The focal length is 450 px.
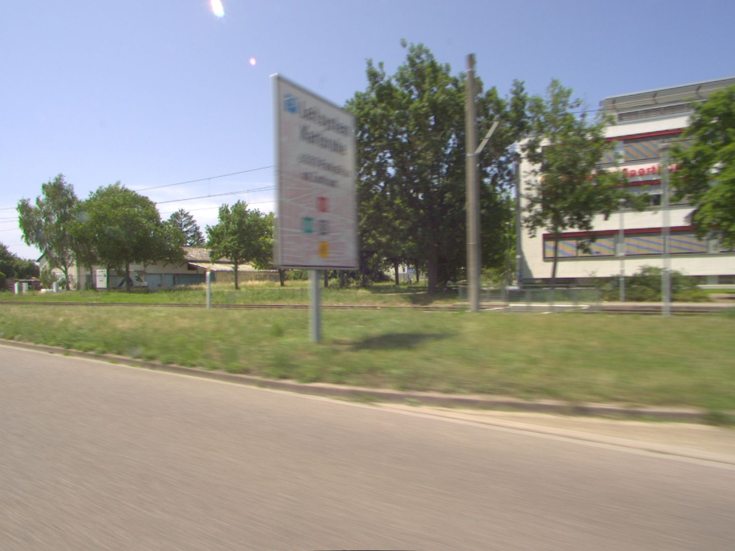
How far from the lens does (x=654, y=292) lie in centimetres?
2155

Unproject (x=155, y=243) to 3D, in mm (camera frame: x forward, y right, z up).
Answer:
(50088, -23564, 3448)

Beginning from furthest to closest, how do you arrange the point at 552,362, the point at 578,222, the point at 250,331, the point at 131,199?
1. the point at 131,199
2. the point at 578,222
3. the point at 250,331
4. the point at 552,362

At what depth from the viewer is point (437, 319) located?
1134 centimetres

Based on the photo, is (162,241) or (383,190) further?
(162,241)

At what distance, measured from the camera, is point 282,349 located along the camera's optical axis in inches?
278

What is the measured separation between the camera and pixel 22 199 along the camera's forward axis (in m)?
47.3

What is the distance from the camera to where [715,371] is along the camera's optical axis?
583cm

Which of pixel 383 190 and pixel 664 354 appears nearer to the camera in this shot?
pixel 664 354

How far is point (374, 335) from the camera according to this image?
9.37 meters

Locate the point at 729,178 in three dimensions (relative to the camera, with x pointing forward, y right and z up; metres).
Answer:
(19.37, 15.37, 3.96)

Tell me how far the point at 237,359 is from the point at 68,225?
49006mm

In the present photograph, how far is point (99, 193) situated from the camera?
1868 inches

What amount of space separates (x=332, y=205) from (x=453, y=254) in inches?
986

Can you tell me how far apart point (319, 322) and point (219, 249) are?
44.5 meters

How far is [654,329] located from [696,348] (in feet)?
7.18

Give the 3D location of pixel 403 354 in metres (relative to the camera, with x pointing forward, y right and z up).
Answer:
(7.32, 0.59, -1.23)

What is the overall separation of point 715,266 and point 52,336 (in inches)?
1418

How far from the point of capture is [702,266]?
30.2 meters

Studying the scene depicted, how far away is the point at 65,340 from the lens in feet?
32.6

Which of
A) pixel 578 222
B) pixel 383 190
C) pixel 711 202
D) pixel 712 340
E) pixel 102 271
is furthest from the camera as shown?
pixel 102 271

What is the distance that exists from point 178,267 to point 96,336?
70113mm

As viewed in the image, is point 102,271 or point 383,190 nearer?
point 383,190
